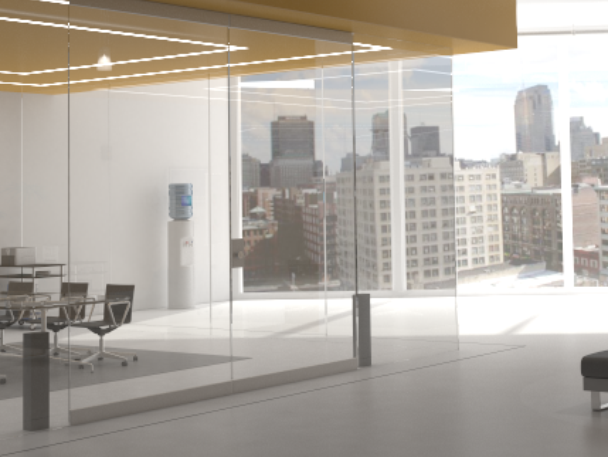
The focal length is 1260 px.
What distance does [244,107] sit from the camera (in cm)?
1119

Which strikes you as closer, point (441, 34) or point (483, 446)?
point (483, 446)

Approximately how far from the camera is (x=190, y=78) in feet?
35.1

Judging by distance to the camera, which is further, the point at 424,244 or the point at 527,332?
the point at 527,332

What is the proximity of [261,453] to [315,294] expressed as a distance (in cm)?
360

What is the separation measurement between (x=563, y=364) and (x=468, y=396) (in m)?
2.13

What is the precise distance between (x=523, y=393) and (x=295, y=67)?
366cm

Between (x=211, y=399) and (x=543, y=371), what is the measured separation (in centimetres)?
314

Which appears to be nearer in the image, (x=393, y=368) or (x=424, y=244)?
(x=393, y=368)

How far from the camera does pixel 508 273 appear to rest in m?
20.9

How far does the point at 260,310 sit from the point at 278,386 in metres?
0.70

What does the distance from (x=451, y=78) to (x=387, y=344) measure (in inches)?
119

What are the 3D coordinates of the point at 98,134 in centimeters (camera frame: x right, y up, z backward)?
(-158, 74, -997)

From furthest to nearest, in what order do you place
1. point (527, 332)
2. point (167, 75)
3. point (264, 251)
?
point (527, 332), point (264, 251), point (167, 75)

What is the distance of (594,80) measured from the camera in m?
20.6

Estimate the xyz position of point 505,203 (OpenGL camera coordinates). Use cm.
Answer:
(337, 40, -2091)

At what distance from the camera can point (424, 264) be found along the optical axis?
43.3 ft

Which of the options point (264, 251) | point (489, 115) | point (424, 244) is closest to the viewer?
point (264, 251)

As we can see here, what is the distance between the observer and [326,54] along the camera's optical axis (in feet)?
39.5

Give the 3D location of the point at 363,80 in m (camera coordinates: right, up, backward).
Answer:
(0.59, 1.47, -12.44)

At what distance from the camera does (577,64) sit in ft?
67.7

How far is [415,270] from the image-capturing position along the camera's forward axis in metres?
13.1

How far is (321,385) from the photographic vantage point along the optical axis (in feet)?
37.4
